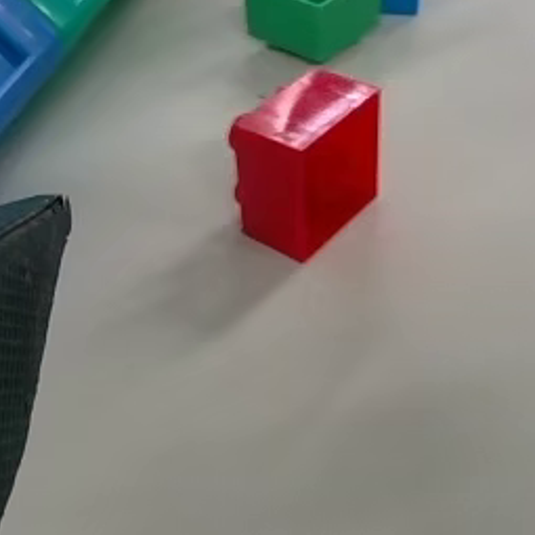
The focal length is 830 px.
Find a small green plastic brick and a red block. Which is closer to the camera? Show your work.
Small green plastic brick: pixel (315, 5), depth ≈ 26.0 cm
Red block: pixel (305, 152), depth ≈ 17.9 cm
Compare the depths: 17.9 < 26.0
Closer to the camera: red block
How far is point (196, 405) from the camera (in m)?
0.161
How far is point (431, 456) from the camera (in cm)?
14.6
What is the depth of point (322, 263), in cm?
19.3
